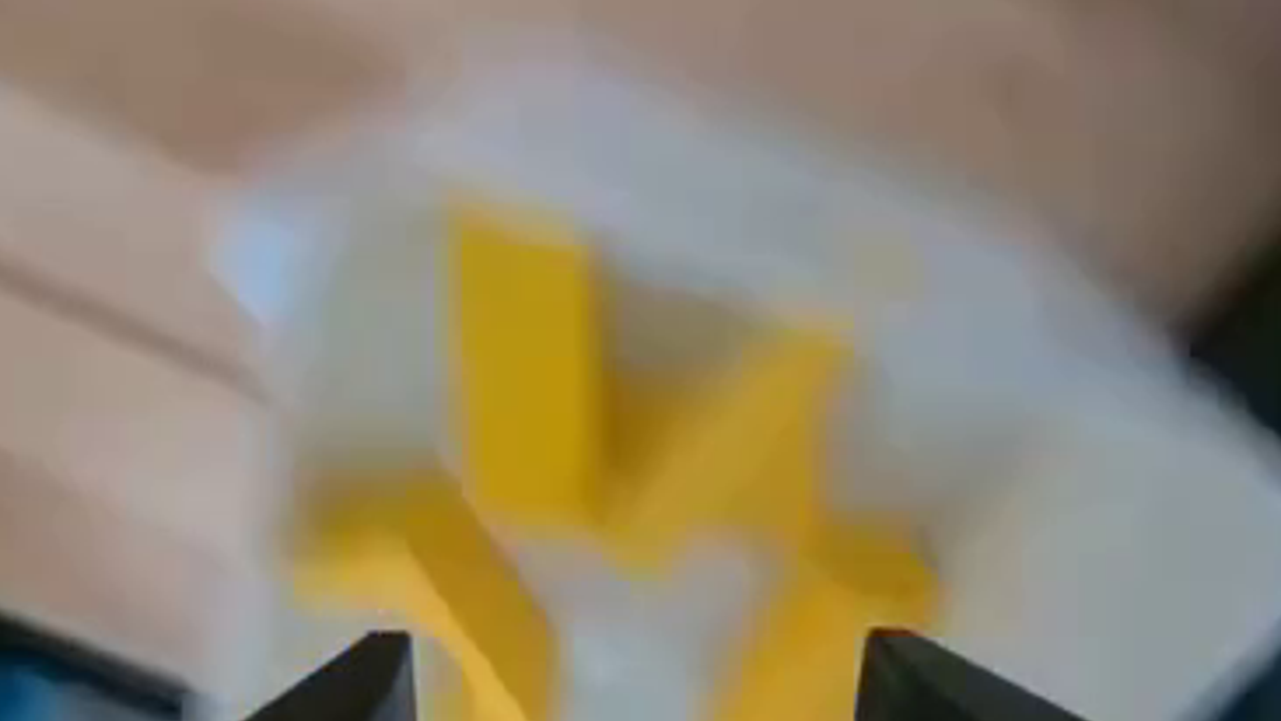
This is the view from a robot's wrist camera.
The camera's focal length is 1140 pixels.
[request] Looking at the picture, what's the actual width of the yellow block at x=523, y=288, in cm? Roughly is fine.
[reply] Around 3 centimetres across.
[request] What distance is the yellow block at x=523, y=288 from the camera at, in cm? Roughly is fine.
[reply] The yellow block at x=523, y=288 sits about 21 centimetres away.
